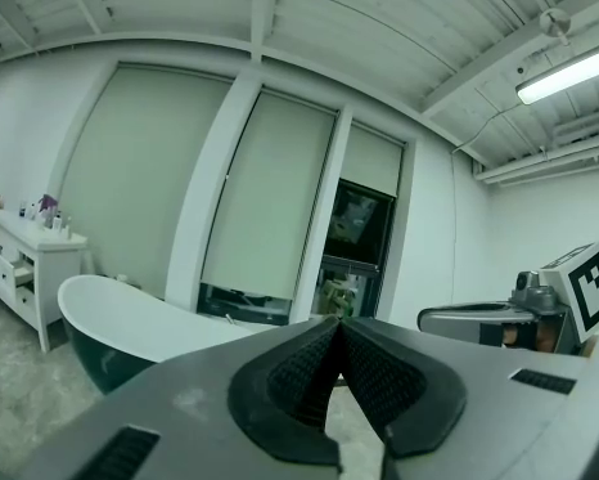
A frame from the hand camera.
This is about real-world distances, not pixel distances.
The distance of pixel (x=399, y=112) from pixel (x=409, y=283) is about 1.75 metres.
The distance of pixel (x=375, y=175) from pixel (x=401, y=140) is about 0.57 metres.
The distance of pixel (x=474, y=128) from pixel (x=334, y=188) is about 1.77 metres.
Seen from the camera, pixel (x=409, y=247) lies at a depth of 1.61 metres.
